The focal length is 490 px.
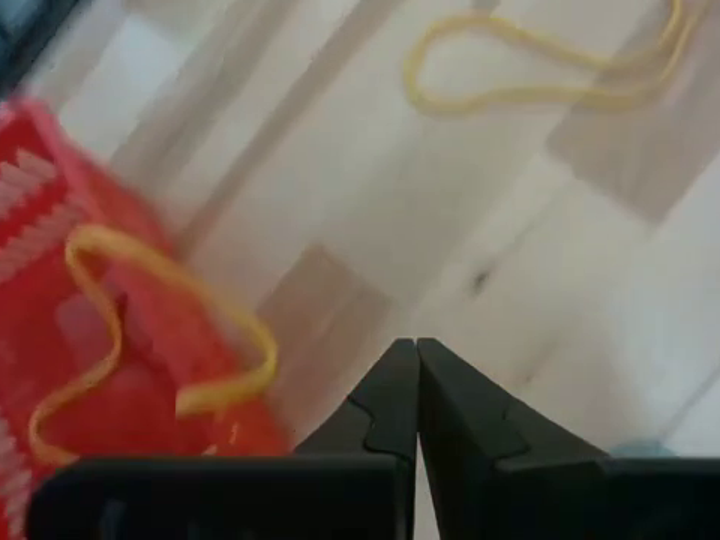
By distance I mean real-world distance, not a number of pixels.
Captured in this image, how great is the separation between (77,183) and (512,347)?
144 millimetres

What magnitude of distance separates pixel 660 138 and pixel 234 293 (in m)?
0.158

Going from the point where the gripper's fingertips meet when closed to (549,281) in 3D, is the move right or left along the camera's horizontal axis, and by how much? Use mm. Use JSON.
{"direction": "right", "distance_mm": 51}

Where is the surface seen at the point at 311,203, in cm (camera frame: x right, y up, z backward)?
(-1.8, 2.5, -18.0)

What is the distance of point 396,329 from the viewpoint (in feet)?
0.560

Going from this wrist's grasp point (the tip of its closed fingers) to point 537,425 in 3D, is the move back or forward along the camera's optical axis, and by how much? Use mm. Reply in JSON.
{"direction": "back", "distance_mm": 43}

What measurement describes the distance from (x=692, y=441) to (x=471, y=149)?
0.119 m

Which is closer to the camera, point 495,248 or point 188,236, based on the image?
point 495,248

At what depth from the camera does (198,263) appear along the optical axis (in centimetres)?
18.6

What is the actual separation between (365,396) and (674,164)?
0.472 feet

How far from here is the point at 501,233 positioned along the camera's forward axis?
6.57 inches

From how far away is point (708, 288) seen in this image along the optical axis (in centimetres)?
15.4

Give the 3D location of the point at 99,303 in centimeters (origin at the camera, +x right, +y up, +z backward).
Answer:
(-9.8, -1.3, -18.3)

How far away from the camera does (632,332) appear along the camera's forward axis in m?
0.157

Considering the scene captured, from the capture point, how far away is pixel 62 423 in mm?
186

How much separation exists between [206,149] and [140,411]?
0.103m

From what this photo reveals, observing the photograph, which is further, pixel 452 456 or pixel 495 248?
pixel 495 248

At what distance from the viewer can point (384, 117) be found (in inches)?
7.00

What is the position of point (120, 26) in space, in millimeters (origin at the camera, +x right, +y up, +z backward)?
(-98, 100, -201)

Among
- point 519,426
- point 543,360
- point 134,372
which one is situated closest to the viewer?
point 519,426

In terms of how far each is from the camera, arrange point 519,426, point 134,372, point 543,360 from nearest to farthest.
point 519,426 → point 543,360 → point 134,372

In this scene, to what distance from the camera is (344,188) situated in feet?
0.585

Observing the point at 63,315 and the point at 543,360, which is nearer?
the point at 543,360

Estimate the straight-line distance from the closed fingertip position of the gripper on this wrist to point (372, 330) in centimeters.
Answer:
6.4

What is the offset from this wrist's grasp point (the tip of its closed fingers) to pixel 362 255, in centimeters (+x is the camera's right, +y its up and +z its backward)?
(-1.2, 2.4, -6.6)

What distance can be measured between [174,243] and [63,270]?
4.4 cm

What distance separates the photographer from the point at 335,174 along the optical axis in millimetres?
179
